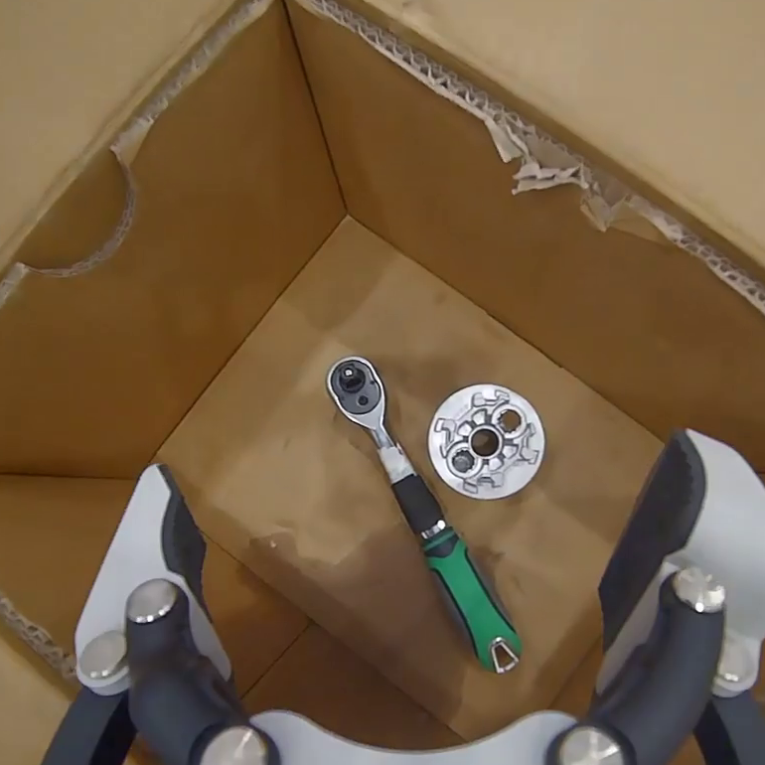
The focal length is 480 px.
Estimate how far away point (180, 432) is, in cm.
29.9
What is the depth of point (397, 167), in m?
0.219
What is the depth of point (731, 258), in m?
0.147
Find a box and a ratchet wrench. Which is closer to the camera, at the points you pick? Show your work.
Box: pixel (752, 176), depth ~ 14.0 cm
Ratchet wrench: pixel (355, 383), depth ~ 27.7 cm
Comparison: 14.0 < 27.7
Answer: box
